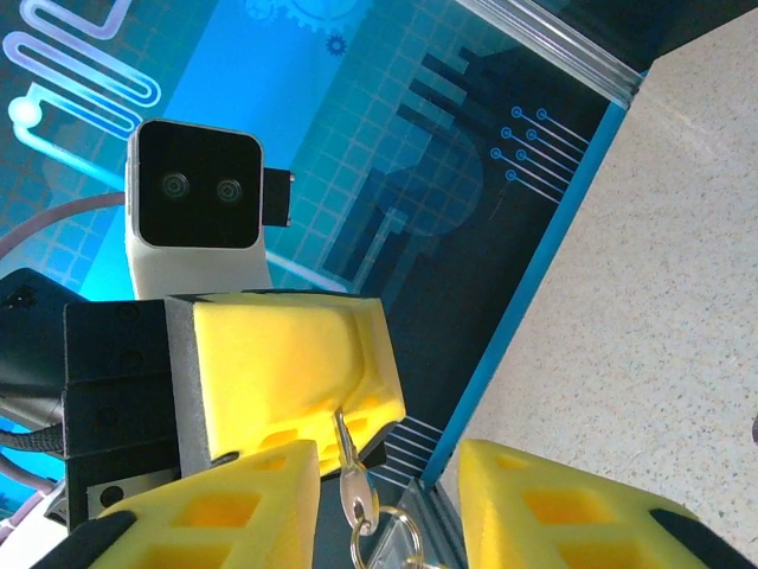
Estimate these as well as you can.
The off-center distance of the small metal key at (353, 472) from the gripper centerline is 0.7 centimeters left.
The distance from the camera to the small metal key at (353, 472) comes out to 9.7 centimeters.
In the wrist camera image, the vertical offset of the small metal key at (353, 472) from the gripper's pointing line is 0.5 centimeters down.
